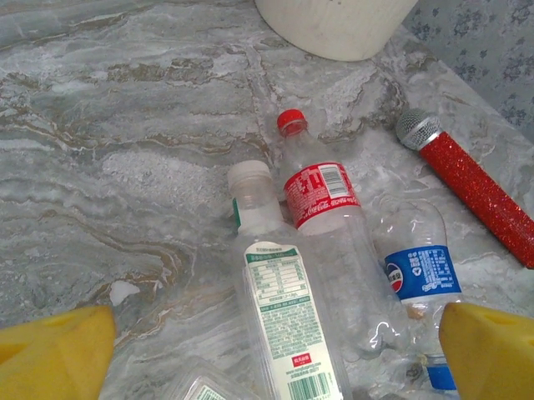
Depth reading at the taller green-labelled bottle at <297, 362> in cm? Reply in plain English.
It's about 21.2 cm away.
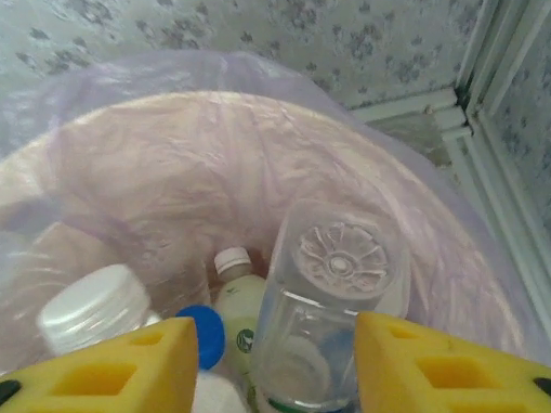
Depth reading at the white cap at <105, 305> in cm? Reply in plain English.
It's about 16.3 cm away.
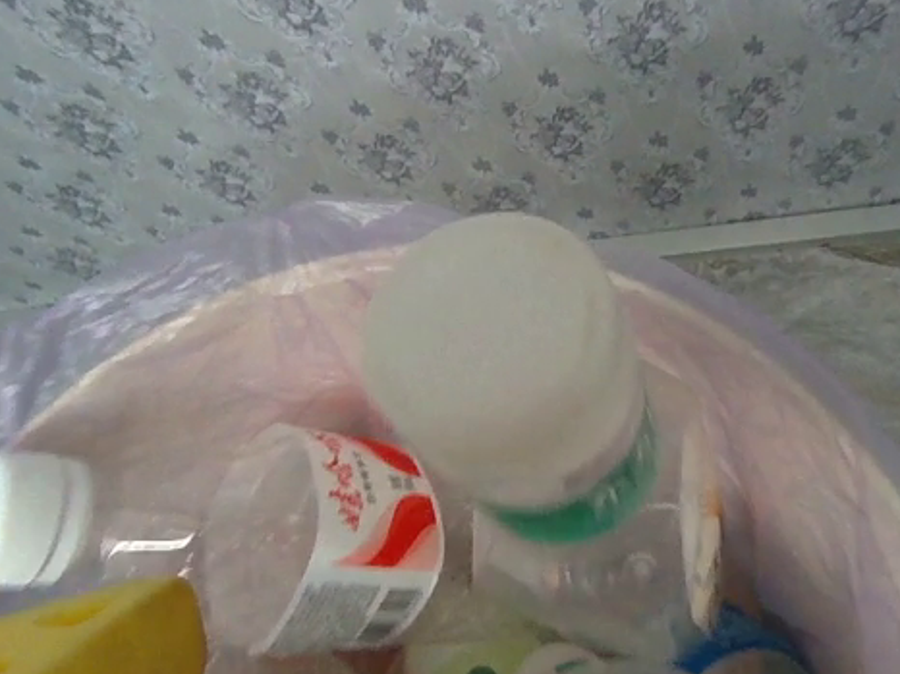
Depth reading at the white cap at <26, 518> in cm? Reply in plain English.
It's about 18.1 cm away.
